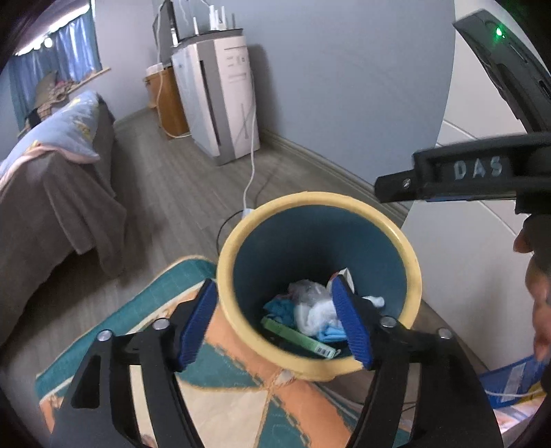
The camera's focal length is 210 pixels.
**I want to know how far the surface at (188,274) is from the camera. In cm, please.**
28 centimeters

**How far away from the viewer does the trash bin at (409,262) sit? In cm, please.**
24 centimeters

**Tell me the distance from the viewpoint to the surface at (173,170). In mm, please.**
939 millimeters

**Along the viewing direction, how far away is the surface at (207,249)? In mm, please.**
605 millimeters

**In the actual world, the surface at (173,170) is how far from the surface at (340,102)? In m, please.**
0.81 meters

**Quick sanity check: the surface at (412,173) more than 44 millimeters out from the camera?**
yes

